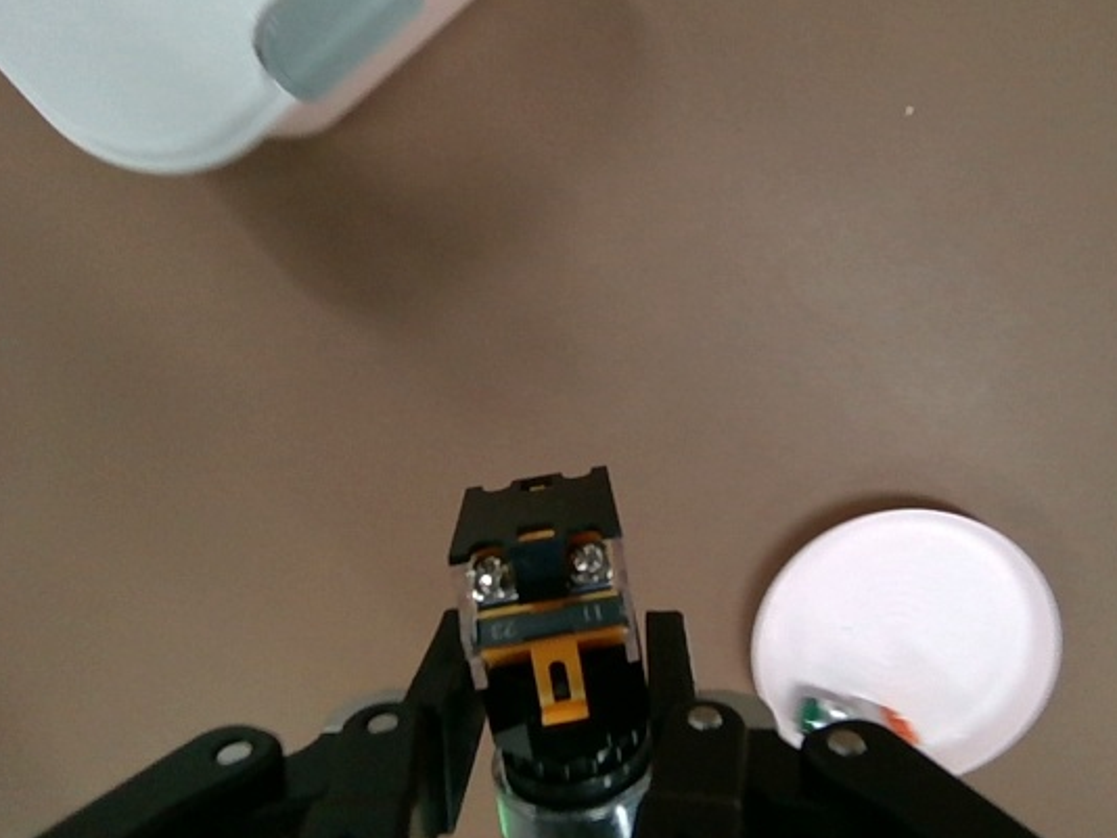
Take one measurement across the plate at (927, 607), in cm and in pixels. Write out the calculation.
True size ≈ 19.2 cm
Edges: (759, 609), (1061, 663)
Size in the image = sqrt((1061 - 759)^2 + (663 - 609)^2) = 307 px
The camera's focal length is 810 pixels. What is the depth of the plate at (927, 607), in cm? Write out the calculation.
Distance = focal length * true size / size in the image = 810 * 19.2 / 307 = 50.7 cm
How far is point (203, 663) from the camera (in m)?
0.535
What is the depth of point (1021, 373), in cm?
48.5
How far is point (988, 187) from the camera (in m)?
0.468
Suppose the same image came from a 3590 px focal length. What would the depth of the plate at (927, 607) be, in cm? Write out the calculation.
Distance = focal length * true size / size in the image = 3590 * 19.2 / 307 = 224.5 cm
